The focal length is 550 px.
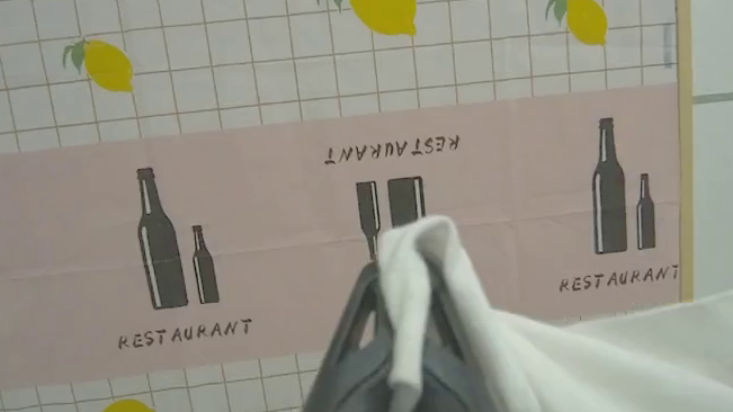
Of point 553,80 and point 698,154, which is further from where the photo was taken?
point 698,154

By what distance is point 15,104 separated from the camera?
0.669 m

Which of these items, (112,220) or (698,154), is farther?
(698,154)

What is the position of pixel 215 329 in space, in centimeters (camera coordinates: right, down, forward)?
(-20.0, 16.3, 72.3)

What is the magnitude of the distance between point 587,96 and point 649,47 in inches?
4.03

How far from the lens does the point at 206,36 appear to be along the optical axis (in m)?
0.675

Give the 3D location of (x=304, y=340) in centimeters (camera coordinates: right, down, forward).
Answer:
(-8.4, 18.1, 73.4)

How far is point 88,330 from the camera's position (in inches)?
27.99

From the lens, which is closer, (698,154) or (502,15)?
(502,15)

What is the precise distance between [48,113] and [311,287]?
1.262 ft

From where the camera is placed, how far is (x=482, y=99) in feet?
2.324

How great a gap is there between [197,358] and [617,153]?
62.4 cm

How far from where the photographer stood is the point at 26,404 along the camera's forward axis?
0.718m

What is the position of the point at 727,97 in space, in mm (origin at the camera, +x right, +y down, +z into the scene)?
(522, -158, 784)

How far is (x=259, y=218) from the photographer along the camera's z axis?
27.87 inches

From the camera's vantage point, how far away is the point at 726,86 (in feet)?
2.532

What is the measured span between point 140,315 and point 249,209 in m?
0.201

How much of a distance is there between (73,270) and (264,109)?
31.9 cm

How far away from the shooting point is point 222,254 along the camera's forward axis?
2.331ft

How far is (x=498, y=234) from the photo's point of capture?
28.84 inches

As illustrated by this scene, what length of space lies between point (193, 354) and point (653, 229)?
2.129 ft
